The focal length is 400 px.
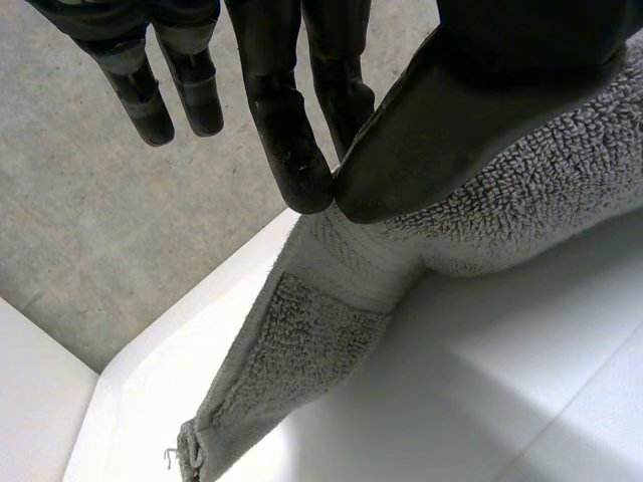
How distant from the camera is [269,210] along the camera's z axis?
642mm

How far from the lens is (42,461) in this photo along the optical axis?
390mm

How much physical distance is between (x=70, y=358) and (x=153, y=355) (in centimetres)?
14.8

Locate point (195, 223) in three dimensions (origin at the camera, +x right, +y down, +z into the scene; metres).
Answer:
(-0.195, -0.032, 0.606)

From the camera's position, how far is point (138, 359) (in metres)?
0.522

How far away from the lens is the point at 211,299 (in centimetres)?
53.6

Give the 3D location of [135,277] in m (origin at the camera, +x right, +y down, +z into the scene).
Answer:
(-0.281, 0.050, 0.589)

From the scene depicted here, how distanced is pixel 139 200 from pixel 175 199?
50mm

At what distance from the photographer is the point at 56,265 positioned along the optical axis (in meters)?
0.551

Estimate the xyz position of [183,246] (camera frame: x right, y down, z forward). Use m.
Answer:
(-0.214, 0.003, 0.606)

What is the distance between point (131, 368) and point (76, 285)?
15.4cm

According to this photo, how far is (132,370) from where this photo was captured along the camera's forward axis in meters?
0.507

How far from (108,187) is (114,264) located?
0.370ft

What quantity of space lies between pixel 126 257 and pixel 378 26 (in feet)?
1.797

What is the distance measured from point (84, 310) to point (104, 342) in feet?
0.189

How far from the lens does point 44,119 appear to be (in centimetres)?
51.7

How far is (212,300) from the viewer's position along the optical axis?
530 mm

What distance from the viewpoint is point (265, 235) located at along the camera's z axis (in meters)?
0.607
